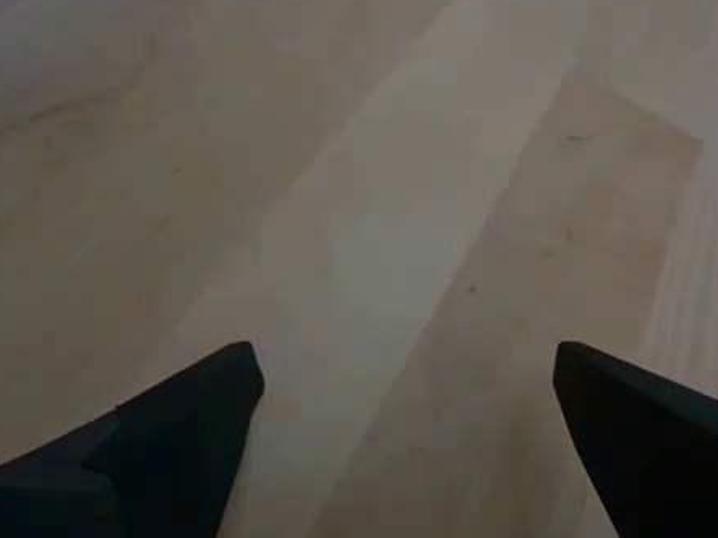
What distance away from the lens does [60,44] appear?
13.9 cm

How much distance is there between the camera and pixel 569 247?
0.454ft

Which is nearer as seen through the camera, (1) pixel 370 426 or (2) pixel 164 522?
(2) pixel 164 522

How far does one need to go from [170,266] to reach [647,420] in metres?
0.096

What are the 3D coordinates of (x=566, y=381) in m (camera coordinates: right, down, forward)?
(0.040, 0.022, 0.101)

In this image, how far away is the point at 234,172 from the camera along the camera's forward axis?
0.429 ft

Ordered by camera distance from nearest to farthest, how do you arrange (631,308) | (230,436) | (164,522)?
(164,522) < (230,436) < (631,308)

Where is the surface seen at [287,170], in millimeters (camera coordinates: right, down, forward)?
(-18, -25, 134)

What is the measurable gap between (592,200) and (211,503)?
0.404 ft

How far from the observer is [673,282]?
0.139m

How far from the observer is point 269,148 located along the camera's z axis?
0.446ft

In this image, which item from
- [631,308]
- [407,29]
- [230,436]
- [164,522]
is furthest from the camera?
[407,29]

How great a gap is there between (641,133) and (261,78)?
0.116 meters

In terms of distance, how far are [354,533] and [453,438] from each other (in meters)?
0.028

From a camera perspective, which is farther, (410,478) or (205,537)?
(410,478)

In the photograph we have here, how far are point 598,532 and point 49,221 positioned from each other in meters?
0.136

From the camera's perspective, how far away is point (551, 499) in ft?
0.357

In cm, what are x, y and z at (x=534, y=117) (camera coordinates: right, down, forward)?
(5.2, -4.5, 15.7)

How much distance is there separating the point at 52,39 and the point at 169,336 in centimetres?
9.1

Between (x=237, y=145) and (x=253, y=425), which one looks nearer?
(x=253, y=425)

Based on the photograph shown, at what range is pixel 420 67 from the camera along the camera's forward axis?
0.158 m

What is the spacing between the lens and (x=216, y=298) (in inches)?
4.54

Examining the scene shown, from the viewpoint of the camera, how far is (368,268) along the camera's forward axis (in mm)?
125
